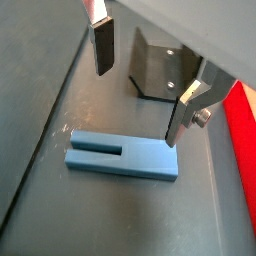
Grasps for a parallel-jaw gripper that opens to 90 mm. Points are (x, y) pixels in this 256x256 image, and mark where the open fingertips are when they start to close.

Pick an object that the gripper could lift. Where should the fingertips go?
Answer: [[125, 54], [151, 60]]

